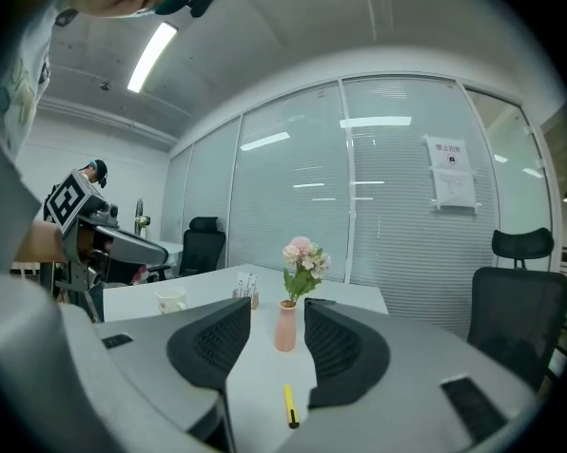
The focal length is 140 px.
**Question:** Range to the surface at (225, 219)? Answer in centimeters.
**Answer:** Roughly 140.3 centimeters.

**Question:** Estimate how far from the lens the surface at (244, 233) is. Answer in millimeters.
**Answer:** Roughly 1275 millimeters.

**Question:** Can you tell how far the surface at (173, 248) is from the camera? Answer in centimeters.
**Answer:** Roughly 147.5 centimeters.

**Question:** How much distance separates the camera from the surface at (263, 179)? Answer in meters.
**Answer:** Roughly 1.207 meters.

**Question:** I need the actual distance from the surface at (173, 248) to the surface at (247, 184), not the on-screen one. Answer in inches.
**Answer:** Roughly 48.0 inches.

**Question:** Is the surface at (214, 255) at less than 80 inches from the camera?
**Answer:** Yes.

